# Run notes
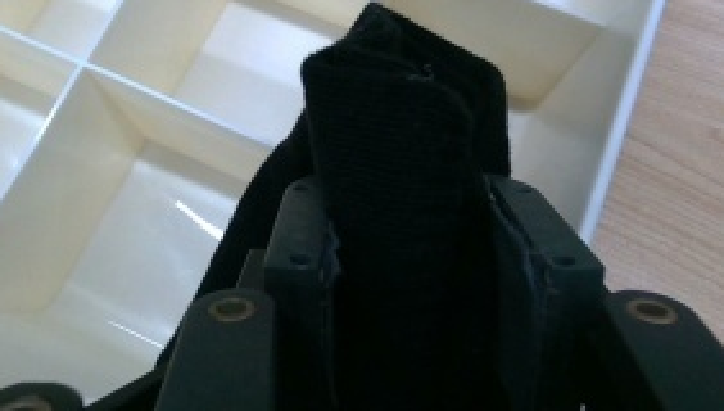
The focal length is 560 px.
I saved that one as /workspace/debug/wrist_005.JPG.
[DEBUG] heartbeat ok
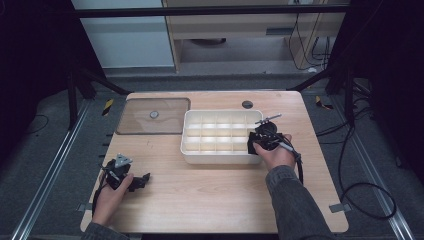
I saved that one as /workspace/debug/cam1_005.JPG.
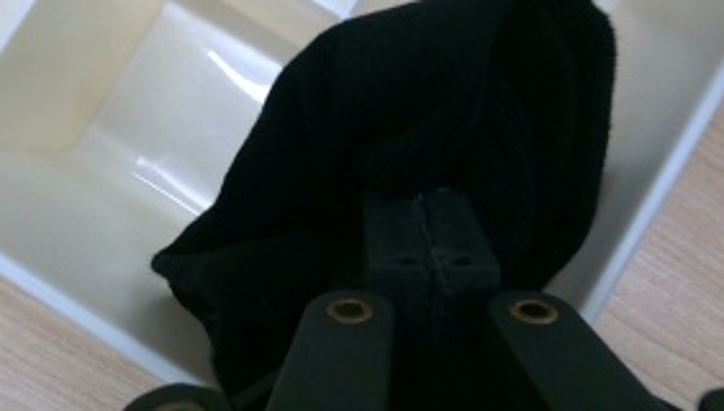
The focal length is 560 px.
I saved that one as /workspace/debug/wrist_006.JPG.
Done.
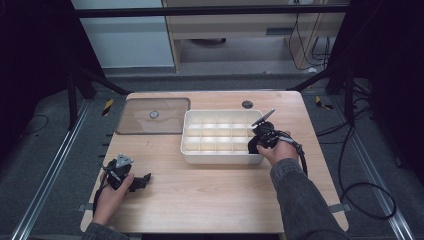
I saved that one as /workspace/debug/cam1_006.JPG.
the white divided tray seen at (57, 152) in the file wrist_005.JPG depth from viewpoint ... 13.3 cm
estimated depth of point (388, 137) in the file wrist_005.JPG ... 8.2 cm
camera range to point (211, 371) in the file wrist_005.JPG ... 6.0 cm
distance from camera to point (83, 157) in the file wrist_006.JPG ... 15.3 cm
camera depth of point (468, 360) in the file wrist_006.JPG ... 8.0 cm
